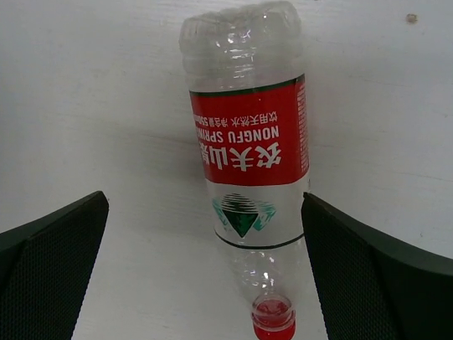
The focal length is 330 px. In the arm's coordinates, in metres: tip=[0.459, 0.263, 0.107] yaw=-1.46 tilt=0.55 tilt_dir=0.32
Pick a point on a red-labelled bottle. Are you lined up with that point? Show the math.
Red-labelled bottle: pixel (246, 167)
Where the gripper would land: (213, 173)
Offset right in the image ≈ 0.018 m
Offset up in the image ≈ 0.007 m
Image right, in the arm's axes = (cos(yaw), sin(yaw)) = (cos(-1.46), sin(-1.46)) = (0.111, -0.994)
Image up, in the arm's axes = (-sin(yaw), cos(yaw)) = (0.994, 0.111)
Move = offset right × image right + offset up × image up = 0.018 × (0.111, -0.994) + 0.007 × (0.994, 0.111) = (0.009, -0.017) m
Target = tip + move = (0.459, 0.263) + (0.009, -0.017) = (0.468, 0.246) m
Distance to move = √(0.009² + (-0.017)²) = 0.019 m
Lined up (within 0.02 m)? 0.019 < 0.02, so yes
